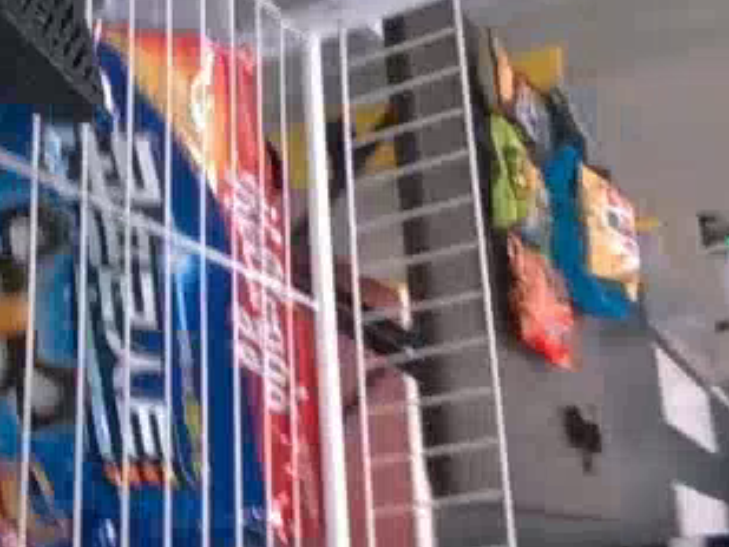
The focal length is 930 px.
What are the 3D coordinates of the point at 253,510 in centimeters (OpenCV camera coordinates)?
(-5.5, 11.9, 46.6)

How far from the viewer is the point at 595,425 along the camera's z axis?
156.8 centimetres

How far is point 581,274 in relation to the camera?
1496 mm

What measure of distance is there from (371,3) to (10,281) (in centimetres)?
25.7

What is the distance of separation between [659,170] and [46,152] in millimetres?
1679

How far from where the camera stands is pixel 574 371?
5.094 feet

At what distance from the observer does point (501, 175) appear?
134.1cm

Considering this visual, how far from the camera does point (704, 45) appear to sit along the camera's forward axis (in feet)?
5.501

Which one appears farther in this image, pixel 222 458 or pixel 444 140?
pixel 444 140

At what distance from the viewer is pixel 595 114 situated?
1.846m

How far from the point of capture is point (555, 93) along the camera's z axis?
5.562 ft

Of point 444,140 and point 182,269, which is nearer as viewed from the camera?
point 182,269

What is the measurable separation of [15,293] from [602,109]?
5.074 ft

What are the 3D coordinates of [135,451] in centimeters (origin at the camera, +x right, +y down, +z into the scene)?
(-10.7, 8.5, 45.1)

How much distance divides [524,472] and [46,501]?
36.03 inches

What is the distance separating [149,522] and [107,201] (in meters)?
0.154

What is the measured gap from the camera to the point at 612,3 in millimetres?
1665

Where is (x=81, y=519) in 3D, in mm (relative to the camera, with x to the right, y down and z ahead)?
(-130, 115, 440)

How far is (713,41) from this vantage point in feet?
5.458

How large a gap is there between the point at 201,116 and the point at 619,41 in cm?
137.6
